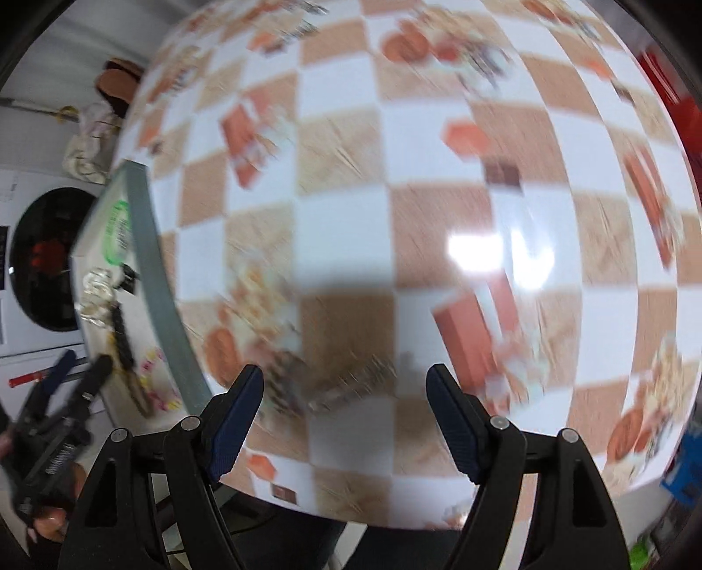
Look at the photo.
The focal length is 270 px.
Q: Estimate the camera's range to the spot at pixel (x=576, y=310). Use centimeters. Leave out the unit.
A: 12.6
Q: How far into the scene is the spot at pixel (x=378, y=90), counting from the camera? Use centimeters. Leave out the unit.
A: 15.4
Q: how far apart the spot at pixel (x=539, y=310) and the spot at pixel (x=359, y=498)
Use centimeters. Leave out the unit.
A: 19.3
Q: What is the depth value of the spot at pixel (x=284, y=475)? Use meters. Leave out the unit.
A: 0.195
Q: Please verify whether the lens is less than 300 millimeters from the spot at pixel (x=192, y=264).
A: yes
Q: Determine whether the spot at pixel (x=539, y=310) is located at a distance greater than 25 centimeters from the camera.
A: no
